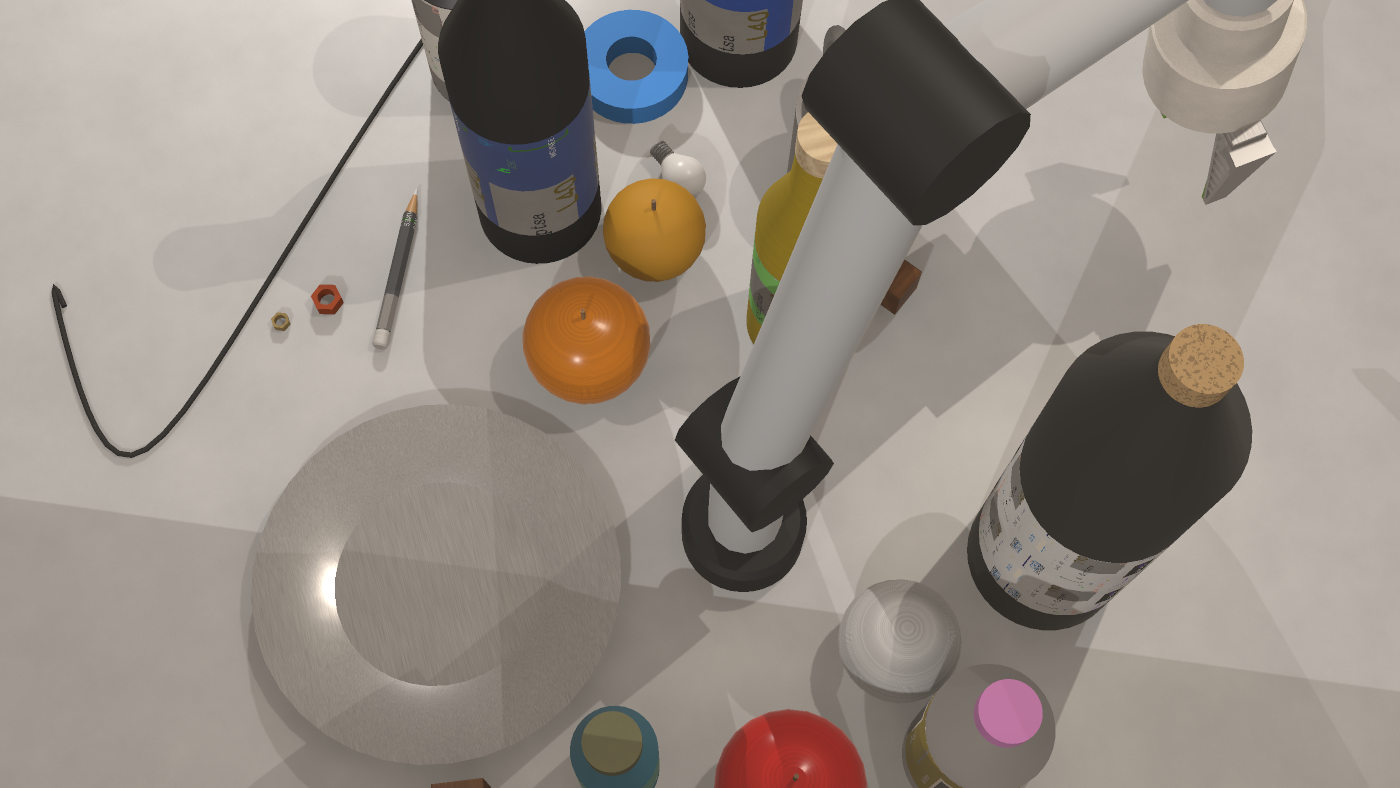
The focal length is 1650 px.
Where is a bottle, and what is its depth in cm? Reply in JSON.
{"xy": [615, 750], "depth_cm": 81.1}
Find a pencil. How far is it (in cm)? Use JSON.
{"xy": [396, 275], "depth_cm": 99.4}
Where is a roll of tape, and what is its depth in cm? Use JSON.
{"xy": [643, 41], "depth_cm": 104.3}
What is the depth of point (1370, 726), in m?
0.92
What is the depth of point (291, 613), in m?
0.92
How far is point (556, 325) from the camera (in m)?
0.92
